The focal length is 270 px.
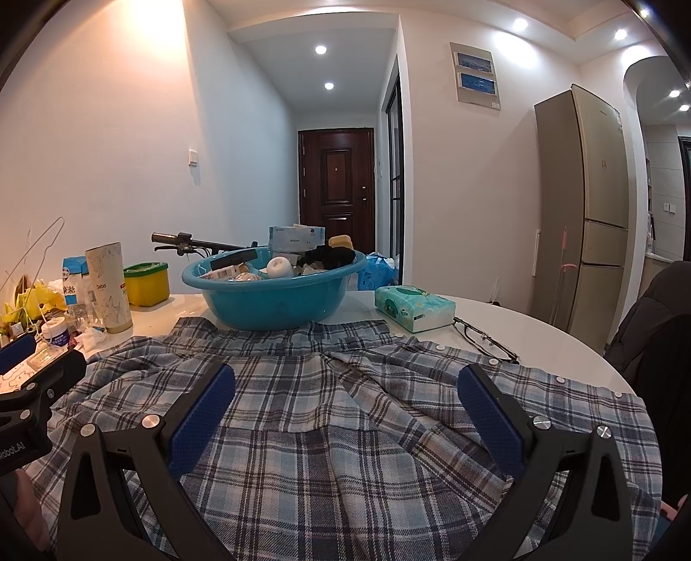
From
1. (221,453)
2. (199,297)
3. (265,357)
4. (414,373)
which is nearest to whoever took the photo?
(221,453)

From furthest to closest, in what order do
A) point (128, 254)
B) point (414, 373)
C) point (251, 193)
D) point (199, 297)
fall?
point (251, 193) > point (128, 254) > point (199, 297) > point (414, 373)

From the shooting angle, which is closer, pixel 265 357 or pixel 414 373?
pixel 414 373

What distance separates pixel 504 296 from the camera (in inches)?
63.40

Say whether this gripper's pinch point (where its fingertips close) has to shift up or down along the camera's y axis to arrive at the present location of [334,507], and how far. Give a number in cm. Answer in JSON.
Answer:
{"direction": "down", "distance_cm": 11.3}

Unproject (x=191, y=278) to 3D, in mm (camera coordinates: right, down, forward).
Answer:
(-230, -15, 354)

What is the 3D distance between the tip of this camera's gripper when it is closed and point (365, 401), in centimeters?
14.3

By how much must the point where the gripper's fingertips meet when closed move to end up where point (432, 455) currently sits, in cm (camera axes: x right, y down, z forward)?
(7.0, 10.0, 4.7)

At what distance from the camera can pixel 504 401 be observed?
71 millimetres

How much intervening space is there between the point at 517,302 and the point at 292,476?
1940 millimetres

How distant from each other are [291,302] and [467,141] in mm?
1563

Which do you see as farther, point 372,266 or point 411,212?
point 372,266

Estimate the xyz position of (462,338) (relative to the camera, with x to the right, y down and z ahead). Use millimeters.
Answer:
(179, 76, 370)

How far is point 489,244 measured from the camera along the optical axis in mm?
1512

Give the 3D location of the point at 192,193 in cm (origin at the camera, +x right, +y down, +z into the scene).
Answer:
(-86.1, -53.8, 125.7)

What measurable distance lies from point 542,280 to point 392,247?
1.93 m

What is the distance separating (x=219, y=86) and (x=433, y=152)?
150.8 cm

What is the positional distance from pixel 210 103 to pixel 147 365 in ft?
5.62

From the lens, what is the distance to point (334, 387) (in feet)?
0.86

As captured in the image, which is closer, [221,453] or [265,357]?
[221,453]

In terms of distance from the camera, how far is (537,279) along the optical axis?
1.50m

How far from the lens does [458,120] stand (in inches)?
50.54

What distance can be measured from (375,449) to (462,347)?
222mm

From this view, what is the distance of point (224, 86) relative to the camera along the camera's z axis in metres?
1.34

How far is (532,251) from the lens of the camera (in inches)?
59.01

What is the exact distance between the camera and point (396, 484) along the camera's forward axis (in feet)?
0.50

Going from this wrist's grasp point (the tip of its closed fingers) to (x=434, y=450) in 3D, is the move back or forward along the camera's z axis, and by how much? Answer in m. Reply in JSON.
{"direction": "forward", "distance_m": 0.049}
